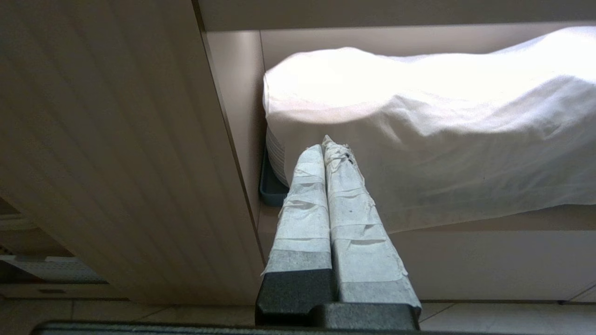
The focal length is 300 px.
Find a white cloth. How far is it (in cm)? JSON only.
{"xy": [442, 140], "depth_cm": 47.9}
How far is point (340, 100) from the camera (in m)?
0.481
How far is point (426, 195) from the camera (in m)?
0.564
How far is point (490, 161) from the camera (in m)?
0.507
